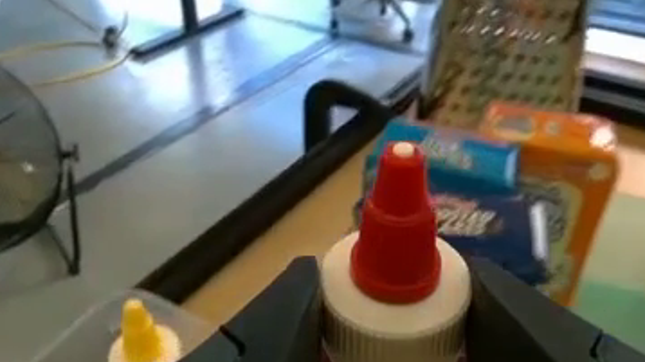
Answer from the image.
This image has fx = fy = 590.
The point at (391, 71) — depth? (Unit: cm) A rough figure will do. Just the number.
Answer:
264
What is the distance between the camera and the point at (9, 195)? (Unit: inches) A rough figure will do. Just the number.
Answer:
59
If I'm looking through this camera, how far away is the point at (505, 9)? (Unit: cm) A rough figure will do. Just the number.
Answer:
45
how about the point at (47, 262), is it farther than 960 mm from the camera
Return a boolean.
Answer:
True
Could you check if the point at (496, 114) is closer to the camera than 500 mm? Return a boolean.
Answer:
True
